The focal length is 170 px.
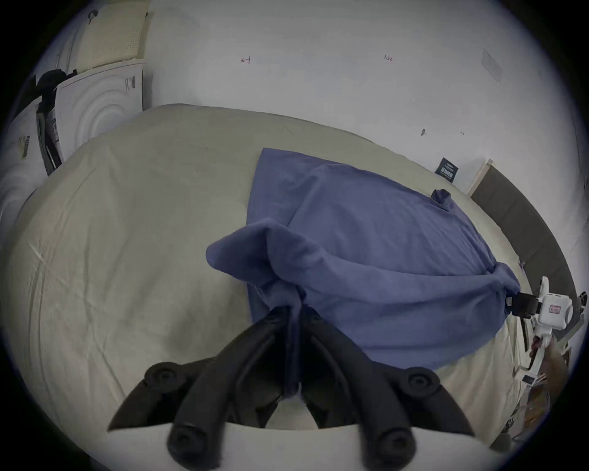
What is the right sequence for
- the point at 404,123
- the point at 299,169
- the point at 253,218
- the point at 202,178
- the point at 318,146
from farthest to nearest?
the point at 404,123 > the point at 318,146 > the point at 299,169 > the point at 202,178 > the point at 253,218

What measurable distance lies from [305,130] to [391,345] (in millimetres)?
605

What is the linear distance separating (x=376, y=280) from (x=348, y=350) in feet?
0.323

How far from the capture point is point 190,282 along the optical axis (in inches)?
4.73

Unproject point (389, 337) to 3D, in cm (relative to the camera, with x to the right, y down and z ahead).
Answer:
(8.3, 8.9, 12.2)

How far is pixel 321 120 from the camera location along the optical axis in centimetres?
73.6

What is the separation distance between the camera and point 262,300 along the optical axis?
12.0cm

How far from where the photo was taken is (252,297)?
0.403ft

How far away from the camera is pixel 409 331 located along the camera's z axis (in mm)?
125

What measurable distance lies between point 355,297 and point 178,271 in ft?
0.493

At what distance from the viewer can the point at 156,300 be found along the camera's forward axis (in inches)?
4.03

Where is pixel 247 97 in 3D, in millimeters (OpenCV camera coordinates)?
(-236, -699, 672)

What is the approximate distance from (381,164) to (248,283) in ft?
1.673

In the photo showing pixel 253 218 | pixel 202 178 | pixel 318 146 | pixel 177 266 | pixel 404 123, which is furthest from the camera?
pixel 404 123

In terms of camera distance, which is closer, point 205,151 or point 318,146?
point 205,151

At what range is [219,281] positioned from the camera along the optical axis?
0.420ft

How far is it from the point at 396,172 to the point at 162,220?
0.561 meters

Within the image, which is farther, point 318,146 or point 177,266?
point 318,146

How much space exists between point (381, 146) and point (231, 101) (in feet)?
2.650

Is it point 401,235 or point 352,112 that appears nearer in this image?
point 401,235

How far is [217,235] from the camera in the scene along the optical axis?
0.508 feet

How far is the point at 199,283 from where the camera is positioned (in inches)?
4.80

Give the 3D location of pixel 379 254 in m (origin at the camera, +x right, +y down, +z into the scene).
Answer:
(0.089, 0.020, 0.170)
